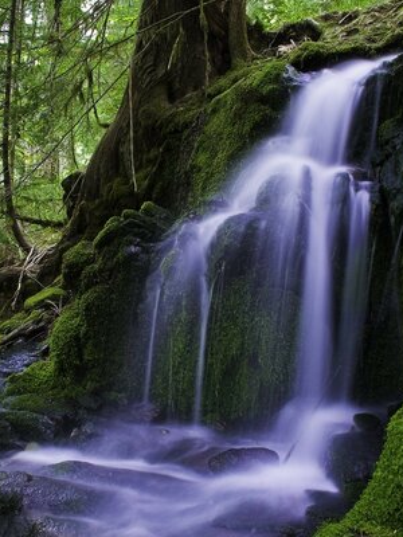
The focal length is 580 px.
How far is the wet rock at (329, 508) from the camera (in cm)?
300.0
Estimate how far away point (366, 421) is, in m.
3.68
